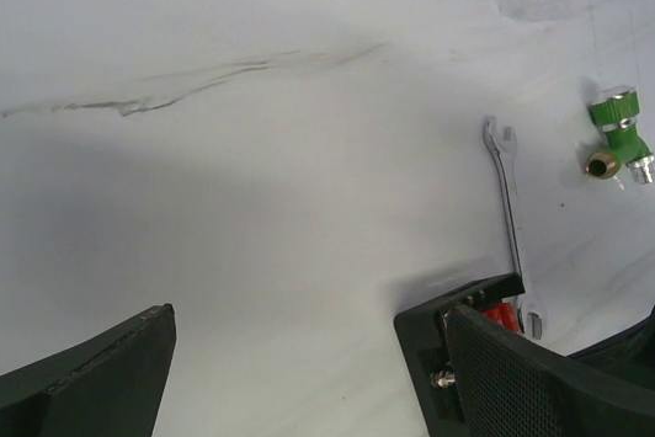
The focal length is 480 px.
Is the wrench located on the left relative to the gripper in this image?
Nope.

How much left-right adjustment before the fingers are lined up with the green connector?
Right 293mm.

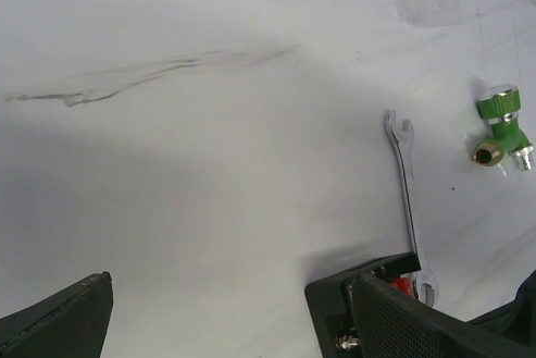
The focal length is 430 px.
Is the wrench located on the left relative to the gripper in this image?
Nope.

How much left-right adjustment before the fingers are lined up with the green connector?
Right 293mm.

